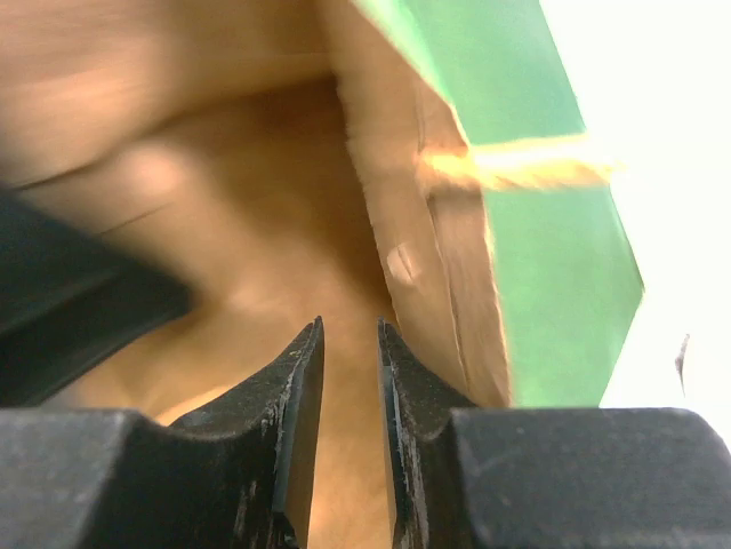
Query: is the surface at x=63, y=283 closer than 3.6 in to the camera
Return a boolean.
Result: False
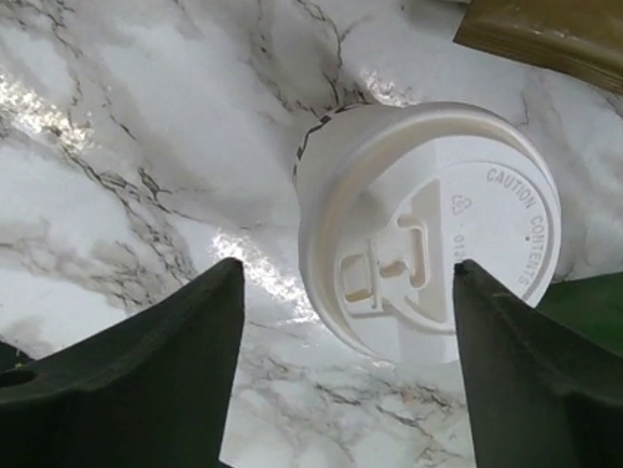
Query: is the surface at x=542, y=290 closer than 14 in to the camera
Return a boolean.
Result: True
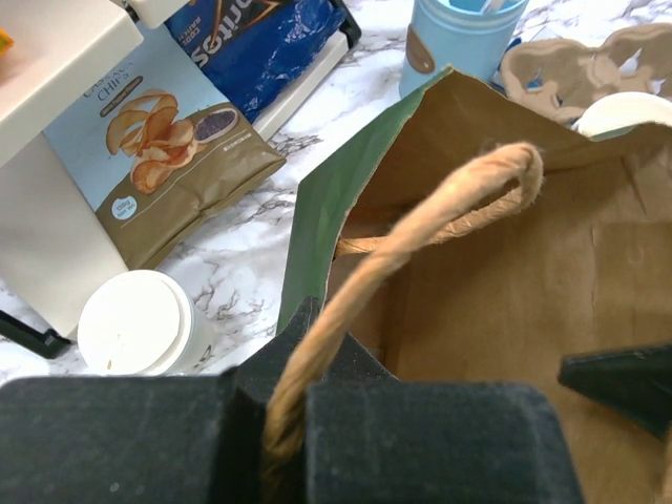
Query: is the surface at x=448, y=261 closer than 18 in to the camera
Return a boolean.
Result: True
